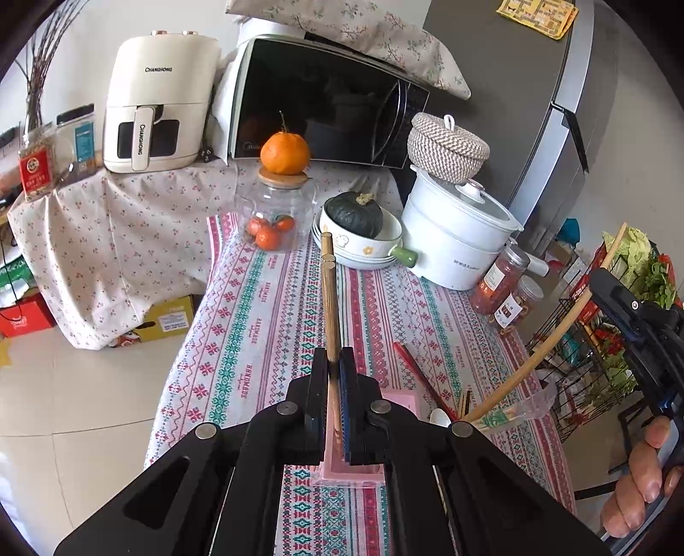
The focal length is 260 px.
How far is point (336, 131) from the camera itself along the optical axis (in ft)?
1.656

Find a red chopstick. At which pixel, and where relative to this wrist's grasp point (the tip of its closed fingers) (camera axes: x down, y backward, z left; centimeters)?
[421, 377], offset (8.6, -20.3, -12.1)

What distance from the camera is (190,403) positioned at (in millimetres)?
233

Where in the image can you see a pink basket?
[399, 398]

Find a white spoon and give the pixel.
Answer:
(440, 417)

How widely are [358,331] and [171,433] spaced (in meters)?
0.278

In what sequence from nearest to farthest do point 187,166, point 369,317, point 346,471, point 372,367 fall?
point 346,471, point 372,367, point 369,317, point 187,166

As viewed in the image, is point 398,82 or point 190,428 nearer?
point 190,428

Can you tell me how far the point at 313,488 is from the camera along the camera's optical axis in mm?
205

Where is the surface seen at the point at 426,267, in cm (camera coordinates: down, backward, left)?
(-4.1, -48.1, -17.7)

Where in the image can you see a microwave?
(325, 99)

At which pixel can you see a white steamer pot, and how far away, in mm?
(453, 240), 422 mm

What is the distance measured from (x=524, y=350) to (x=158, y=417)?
625 mm

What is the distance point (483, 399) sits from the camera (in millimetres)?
328

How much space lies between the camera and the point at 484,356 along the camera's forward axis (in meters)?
0.395

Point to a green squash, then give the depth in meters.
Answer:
[364, 231], 0.432 meters

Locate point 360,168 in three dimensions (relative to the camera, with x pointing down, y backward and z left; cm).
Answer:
(-32.1, -64.9, -7.0)

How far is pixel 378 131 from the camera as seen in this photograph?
55.5 centimetres

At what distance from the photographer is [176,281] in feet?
1.827

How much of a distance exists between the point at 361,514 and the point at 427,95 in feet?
2.686

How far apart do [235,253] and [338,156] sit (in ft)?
1.091

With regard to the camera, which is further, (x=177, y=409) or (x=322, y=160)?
(x=322, y=160)

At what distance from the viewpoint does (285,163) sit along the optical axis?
37.3 centimetres
